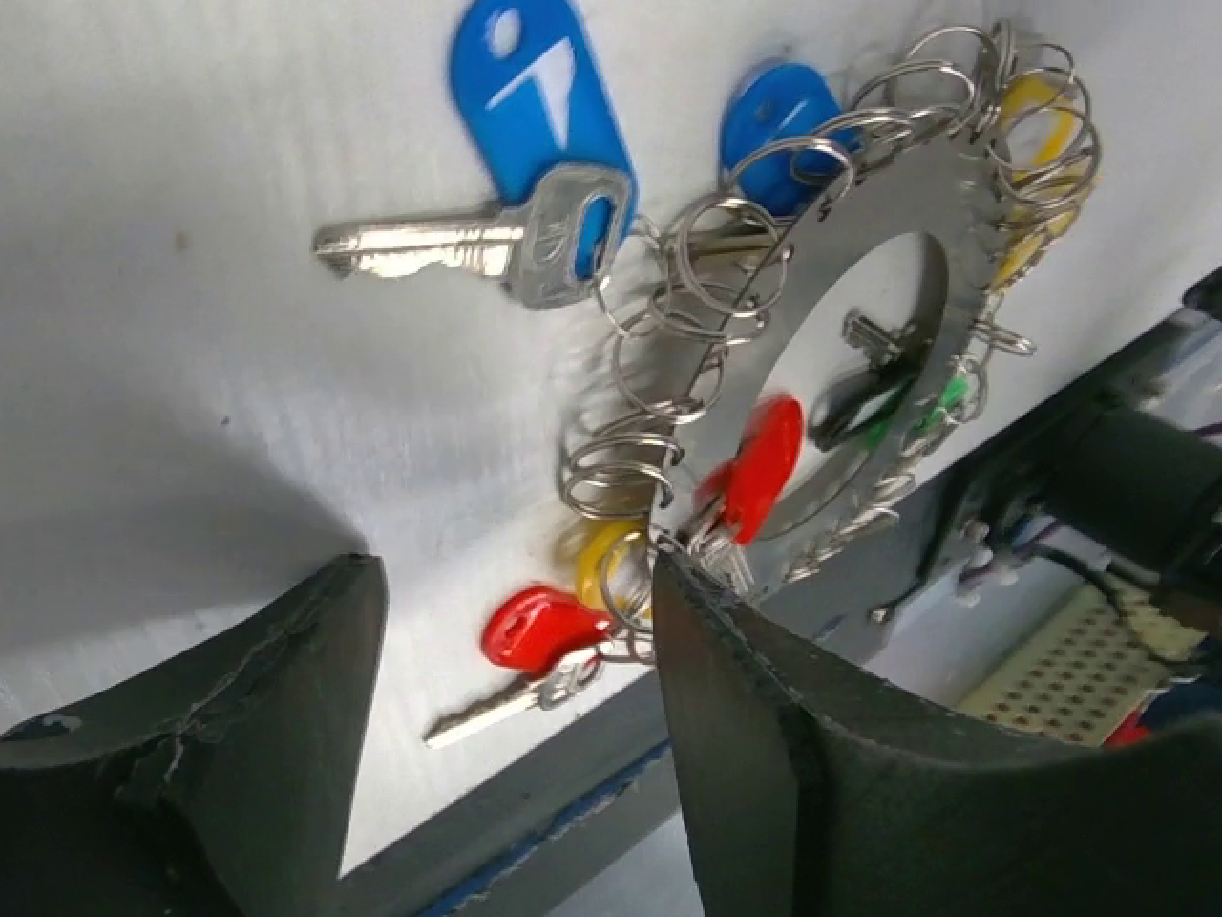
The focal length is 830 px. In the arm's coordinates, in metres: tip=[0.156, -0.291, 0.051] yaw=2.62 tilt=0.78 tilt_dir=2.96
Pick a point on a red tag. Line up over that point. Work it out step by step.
Red tag: pixel (545, 625)
Where the gripper would land: (434, 509)
Error right in the image ≈ 0.025 m
Error up in the image ≈ -0.048 m
Image right, in the arm's axes = (cos(yaw), sin(yaw)) = (cos(2.62), sin(2.62)) = (-0.867, 0.498)
Image up, in the arm's axes = (-sin(yaw), cos(yaw)) = (-0.498, -0.867)
Move = error right × image right + error up × image up = 0.025 × (-0.867, 0.498) + (-0.048) × (-0.498, -0.867) = (0.002, 0.054) m
Target = tip + move = (0.156, -0.291) + (0.002, 0.054) = (0.158, -0.237) m
Length of the move = √(0.002² + 0.054²) = 0.054 m
Lined up before the move (within 0.02 m)? 0.054 ≥ 0.02, so no
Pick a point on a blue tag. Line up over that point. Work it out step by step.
Blue tag: pixel (527, 85)
Where the gripper would land: (434, 509)
Error right in the image ≈ 0.016 m
Error up in the image ≈ 0.076 m
Image right, in the arm's axes = (cos(yaw), sin(yaw)) = (cos(2.62), sin(2.62)) = (-0.867, 0.498)
Image up, in the arm's axes = (-sin(yaw), cos(yaw)) = (-0.498, -0.867)
Move = error right × image right + error up × image up = 0.016 × (-0.867, 0.498) + 0.076 × (-0.498, -0.867) = (-0.052, -0.058) m
Target = tip + move = (0.156, -0.291) + (-0.052, -0.058) = (0.104, -0.349) m
Length of the move = √((-0.052)² + (-0.058)²) = 0.078 m
Lined up before the move (within 0.02 m)? 0.078 ≥ 0.02, so no
